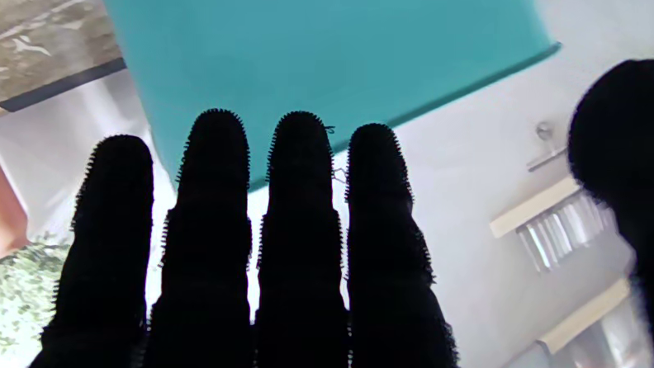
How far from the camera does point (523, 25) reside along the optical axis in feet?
0.80

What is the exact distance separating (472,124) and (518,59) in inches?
19.13

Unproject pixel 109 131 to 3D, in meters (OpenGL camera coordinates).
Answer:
(-0.272, 0.066, -0.546)

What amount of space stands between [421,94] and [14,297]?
0.54 metres

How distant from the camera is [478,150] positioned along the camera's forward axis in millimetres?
715

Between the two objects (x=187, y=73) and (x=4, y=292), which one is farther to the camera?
(x=4, y=292)

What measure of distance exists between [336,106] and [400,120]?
0.03 meters

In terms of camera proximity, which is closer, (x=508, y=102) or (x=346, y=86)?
(x=346, y=86)

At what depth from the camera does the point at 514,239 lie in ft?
2.42

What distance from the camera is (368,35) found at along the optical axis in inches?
8.86

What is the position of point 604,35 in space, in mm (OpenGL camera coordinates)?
(484, 262, -796)

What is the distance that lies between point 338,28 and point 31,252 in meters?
0.50

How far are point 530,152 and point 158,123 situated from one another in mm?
659

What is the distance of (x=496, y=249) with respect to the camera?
2.395ft

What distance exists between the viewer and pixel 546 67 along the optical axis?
75.3cm

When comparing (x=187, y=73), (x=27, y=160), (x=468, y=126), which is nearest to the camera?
(x=187, y=73)

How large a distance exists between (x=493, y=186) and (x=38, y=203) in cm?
63.7

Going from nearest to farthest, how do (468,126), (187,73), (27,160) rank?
(187,73) → (27,160) → (468,126)

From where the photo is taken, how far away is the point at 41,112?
1.681 feet

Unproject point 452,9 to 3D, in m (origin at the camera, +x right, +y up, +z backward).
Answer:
(0.066, 0.092, -0.234)

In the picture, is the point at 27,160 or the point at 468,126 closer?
the point at 27,160

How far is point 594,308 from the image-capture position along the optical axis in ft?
2.61

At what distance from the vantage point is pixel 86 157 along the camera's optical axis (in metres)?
0.54
